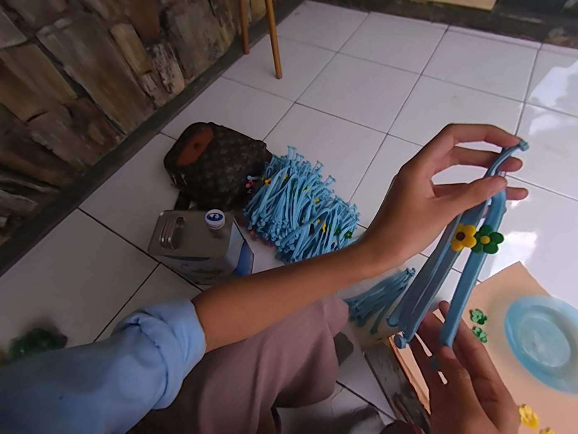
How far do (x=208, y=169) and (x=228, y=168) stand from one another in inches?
2.26

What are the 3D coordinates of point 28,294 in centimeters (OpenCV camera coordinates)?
(-78.3, 23.3, 77.4)

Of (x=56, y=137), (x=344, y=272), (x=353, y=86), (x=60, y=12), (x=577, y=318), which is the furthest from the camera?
(x=353, y=86)

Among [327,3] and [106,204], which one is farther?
[327,3]

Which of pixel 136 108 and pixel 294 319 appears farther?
pixel 136 108

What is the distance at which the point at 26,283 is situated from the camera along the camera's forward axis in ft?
2.50

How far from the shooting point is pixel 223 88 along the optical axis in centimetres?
110.6

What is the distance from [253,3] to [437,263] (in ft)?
4.62

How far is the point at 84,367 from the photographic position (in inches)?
7.23

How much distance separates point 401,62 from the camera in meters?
1.11

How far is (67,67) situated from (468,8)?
1.55 m

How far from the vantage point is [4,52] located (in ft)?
1.89

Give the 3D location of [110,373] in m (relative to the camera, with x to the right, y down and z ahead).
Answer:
(-0.129, 0.113, 0.186)

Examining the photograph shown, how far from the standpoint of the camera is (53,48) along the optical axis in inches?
24.91

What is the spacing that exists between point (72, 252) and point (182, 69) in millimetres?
744

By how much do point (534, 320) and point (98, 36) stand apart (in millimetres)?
1160

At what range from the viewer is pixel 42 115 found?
26.76 inches

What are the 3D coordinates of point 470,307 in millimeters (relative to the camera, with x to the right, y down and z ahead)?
(302, 151, 427)

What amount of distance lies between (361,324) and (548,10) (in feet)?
4.75

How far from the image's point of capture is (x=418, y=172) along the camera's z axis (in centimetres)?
20.0

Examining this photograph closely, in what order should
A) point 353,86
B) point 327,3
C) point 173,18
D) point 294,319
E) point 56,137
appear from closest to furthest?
point 294,319, point 56,137, point 173,18, point 353,86, point 327,3

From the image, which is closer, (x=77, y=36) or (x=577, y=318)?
(x=577, y=318)

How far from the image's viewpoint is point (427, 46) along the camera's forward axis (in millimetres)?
1141
